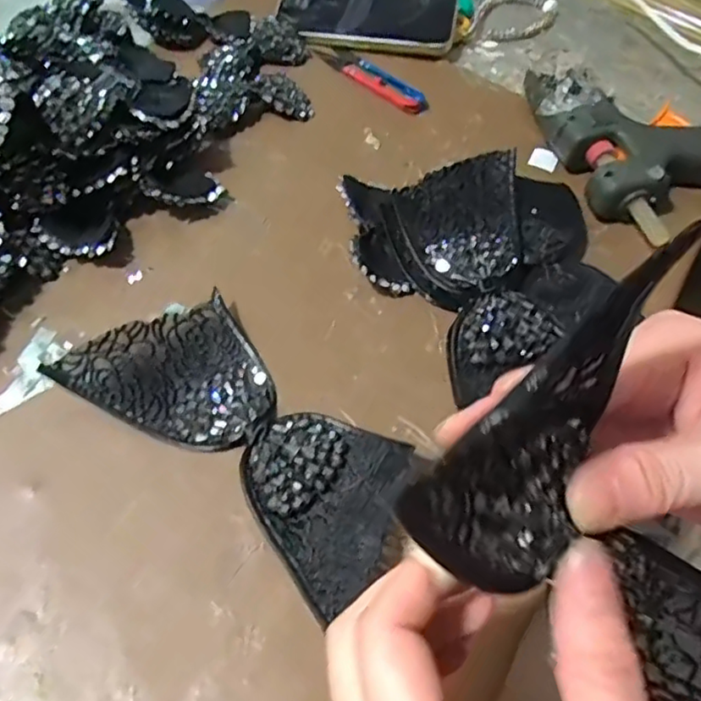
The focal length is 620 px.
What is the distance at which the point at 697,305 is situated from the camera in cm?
113.5

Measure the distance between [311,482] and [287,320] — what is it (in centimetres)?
11.3

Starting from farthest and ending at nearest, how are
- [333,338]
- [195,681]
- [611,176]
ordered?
[611,176] → [333,338] → [195,681]

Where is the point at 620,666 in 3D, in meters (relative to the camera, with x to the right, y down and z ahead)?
(0.067, 0.079, 0.156)

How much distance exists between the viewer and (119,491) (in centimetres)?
32.6

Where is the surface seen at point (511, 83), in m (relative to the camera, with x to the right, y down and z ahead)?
(0.141, -0.234, 0.547)

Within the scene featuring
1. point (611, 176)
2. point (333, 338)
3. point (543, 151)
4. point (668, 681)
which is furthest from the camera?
point (543, 151)

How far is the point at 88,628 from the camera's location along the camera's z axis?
29.2 centimetres

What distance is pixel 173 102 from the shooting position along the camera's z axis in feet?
1.41

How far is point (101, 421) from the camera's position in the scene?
34.2 cm

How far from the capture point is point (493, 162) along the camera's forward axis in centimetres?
42.4

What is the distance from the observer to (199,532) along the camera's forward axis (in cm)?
31.9

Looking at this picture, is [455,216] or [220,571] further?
[455,216]

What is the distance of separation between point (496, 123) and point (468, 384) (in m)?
0.26

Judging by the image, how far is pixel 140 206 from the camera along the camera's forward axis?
1.408 ft

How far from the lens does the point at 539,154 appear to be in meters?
0.49

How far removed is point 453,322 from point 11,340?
0.872ft

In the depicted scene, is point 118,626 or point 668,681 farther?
point 118,626

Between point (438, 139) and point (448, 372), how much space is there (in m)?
0.22

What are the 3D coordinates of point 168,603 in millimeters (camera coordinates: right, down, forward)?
(-87, 121, 300)

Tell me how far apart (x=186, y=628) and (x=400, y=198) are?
27.5cm
